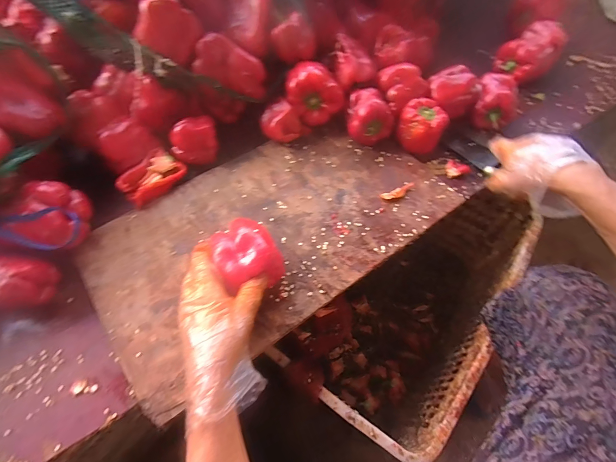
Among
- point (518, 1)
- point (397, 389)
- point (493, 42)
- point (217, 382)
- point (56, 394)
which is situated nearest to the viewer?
point (217, 382)

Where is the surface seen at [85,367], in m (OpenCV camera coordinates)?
(-0.279, 0.171, 0.409)

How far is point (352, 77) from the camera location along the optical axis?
55.4 centimetres

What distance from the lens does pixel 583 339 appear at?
1.125 feet

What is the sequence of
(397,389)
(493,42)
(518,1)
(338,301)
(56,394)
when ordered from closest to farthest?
(56,394), (338,301), (397,389), (518,1), (493,42)

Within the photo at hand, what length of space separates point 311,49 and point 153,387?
21.92 inches

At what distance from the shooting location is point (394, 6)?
0.684 metres

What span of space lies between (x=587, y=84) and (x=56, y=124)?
99.8cm

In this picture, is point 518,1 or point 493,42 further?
point 493,42

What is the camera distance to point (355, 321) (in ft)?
2.535

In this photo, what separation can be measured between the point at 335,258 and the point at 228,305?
180 millimetres

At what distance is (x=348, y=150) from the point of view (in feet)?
1.902

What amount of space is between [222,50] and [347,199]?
304 millimetres

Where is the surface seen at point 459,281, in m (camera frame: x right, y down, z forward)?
(0.383, 0.128, 0.800)

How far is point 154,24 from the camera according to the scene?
0.487 metres

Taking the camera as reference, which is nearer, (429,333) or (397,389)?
(397,389)

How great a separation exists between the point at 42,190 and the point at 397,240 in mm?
504

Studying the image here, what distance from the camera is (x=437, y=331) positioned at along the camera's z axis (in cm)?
74.7

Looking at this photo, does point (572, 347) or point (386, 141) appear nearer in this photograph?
point (572, 347)

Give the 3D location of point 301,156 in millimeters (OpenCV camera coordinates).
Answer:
(-10, -129, 569)

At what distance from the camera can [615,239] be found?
1.095 ft

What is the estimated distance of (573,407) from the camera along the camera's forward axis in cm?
32.9

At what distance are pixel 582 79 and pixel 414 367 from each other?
0.728 meters
